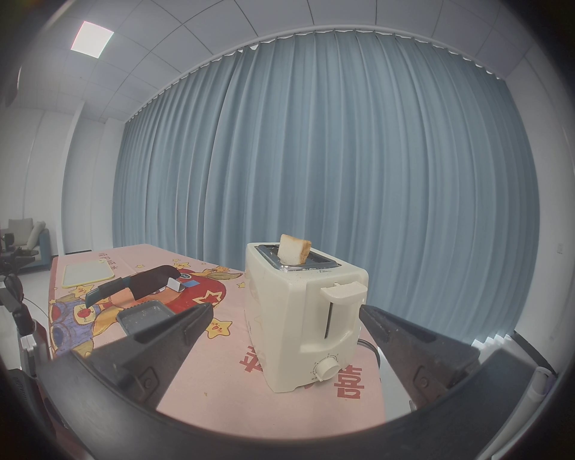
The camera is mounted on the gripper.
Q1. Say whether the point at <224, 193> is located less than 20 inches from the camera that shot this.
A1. No

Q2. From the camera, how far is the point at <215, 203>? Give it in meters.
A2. 1.174 meters

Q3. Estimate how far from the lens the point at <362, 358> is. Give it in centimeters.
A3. 19.5 centimeters

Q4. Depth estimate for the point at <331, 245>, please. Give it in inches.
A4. 36.9 inches

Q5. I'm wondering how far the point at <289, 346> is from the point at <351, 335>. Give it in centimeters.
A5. 8.8 centimeters

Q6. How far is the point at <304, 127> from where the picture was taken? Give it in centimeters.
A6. 96.1 centimeters

